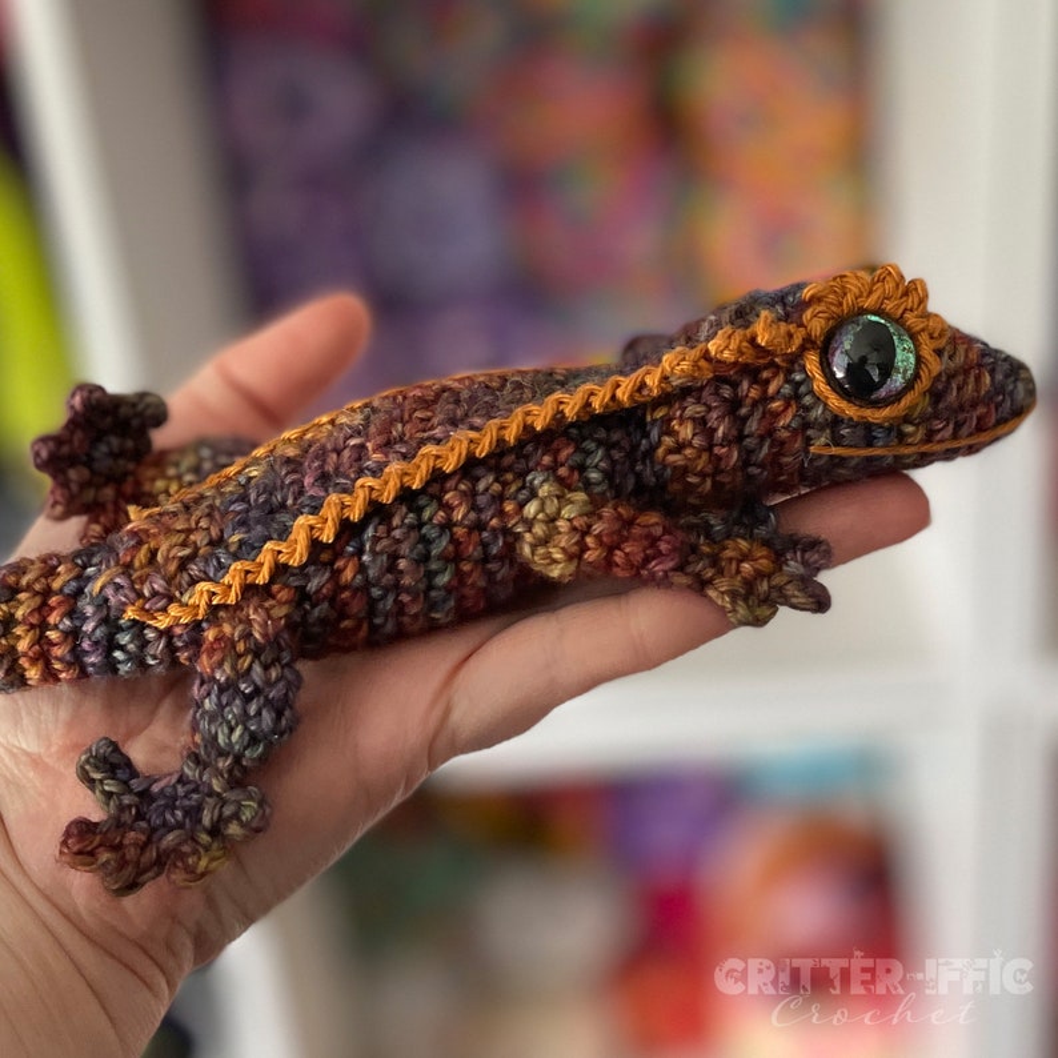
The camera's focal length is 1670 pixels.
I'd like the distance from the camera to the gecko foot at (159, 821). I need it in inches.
11.7 in
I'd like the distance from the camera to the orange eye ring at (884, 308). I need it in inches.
11.8 in
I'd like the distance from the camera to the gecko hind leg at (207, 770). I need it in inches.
11.8 in
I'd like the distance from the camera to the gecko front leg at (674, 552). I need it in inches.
11.9 in
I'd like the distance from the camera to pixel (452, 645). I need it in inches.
12.6 in
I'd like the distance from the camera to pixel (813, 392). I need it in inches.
12.0 in
